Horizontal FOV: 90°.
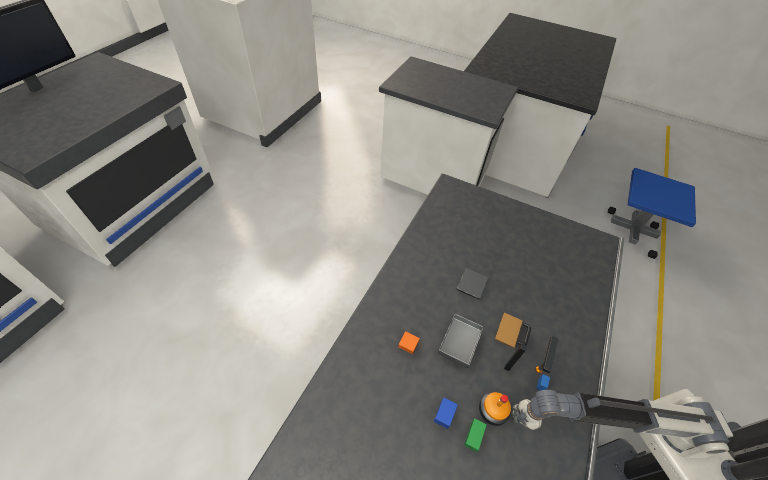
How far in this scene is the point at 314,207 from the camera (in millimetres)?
3493

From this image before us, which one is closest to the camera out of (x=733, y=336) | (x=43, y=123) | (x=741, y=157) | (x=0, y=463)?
(x=0, y=463)

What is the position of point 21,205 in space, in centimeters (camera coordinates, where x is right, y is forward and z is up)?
(-269.2, 284.6, 25.6)

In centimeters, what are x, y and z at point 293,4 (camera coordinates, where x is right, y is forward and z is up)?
(-83.4, 353.3, 217.1)

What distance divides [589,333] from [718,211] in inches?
122.38

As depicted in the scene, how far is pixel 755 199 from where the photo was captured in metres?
3.877

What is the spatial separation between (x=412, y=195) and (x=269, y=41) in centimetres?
189.1

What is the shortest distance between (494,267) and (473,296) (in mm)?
229

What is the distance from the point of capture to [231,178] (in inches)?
144.73

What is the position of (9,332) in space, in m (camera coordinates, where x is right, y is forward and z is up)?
(-2.398, 2.454, -0.592)

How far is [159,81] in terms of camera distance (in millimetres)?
2851

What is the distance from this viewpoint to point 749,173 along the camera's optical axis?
414.0cm

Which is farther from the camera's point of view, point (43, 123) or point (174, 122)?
point (174, 122)

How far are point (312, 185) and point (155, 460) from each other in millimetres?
2400

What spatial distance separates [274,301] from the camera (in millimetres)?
2866

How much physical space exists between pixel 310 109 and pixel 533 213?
3098 mm

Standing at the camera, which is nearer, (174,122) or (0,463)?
(0,463)

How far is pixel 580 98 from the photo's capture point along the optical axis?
300.9 centimetres

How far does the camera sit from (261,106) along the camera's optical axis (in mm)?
3675

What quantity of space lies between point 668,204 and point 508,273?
77.72 inches

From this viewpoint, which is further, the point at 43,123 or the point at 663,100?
the point at 663,100

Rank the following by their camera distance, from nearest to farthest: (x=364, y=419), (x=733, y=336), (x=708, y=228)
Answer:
(x=364, y=419) < (x=733, y=336) < (x=708, y=228)

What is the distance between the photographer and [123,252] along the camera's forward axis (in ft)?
9.818
